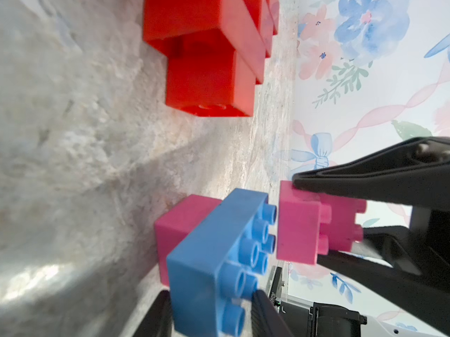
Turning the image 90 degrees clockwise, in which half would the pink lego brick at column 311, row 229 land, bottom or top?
bottom

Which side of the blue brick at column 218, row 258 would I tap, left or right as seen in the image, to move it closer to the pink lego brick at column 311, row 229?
left

